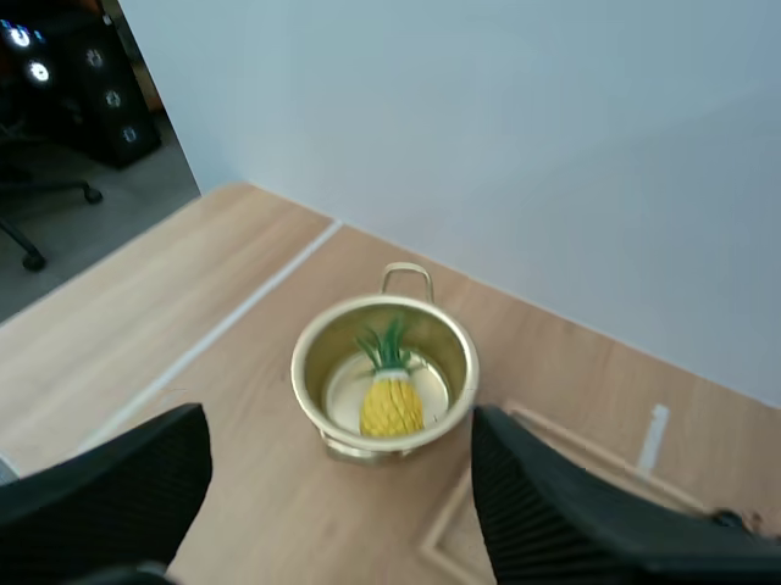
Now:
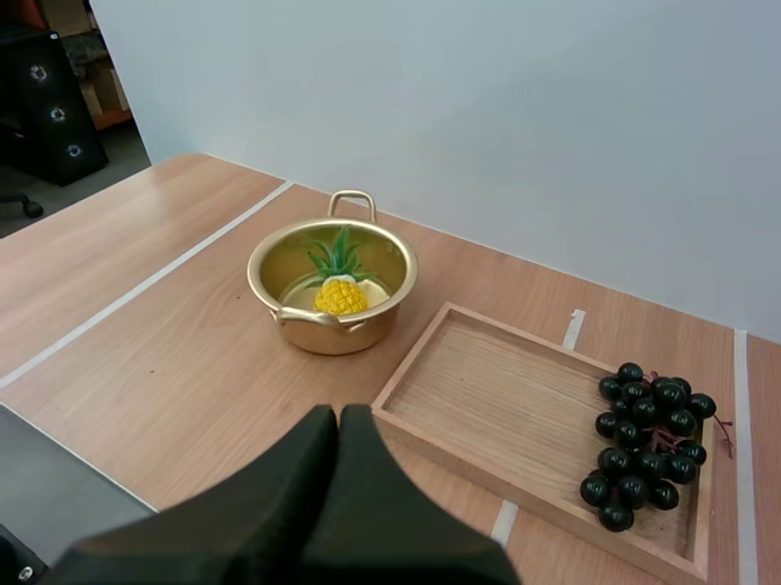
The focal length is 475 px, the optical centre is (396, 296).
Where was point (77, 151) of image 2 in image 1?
[132, 136]
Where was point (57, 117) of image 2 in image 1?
[113, 103]
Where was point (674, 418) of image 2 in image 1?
out of view
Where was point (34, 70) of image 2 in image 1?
[90, 55]
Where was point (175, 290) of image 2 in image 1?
[217, 366]
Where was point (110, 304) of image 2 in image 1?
[152, 381]
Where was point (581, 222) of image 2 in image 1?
[672, 307]
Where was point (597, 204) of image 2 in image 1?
[694, 292]
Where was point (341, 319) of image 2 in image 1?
[392, 447]
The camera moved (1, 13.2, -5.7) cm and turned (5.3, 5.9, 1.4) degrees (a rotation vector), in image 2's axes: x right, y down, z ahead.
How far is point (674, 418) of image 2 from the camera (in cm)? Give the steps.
In image 1: out of view, so can't triangulate
Estimated depth ~ 35.9 cm
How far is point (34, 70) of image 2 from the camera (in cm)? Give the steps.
In image 1: (90, 55)
Lens distortion: small
With the camera's turn undone = (90, 55) rotated by (-5.3, -5.9, -1.4) degrees = (25, 101)
Disparity in y = 101 - 70 = 31 px
Pixels from centre = 101 - 296 = -195 px
Depth = (focal length * move down - pixels from centre * move ahead) / disparity = (475 * 13.2 - (-195) * (-5.7)) / 31 = (6270 - 1111.5) / 31 = 5158.5 / 31 = 166.4 cm
